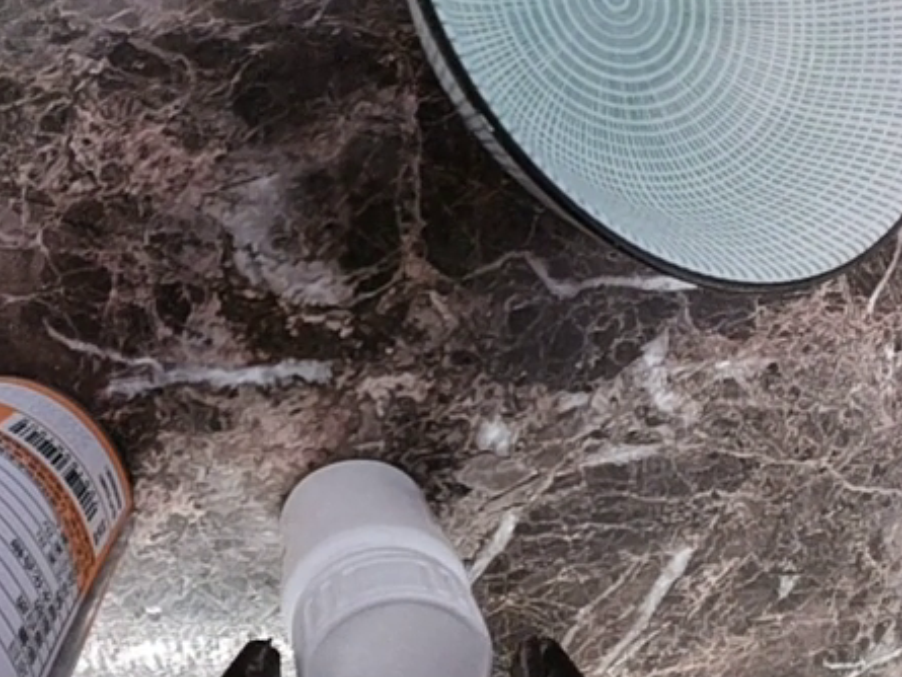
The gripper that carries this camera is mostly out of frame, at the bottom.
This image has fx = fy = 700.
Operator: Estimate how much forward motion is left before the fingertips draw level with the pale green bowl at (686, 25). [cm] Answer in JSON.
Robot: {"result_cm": 8.1}
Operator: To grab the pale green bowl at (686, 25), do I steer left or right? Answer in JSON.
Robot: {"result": "right"}
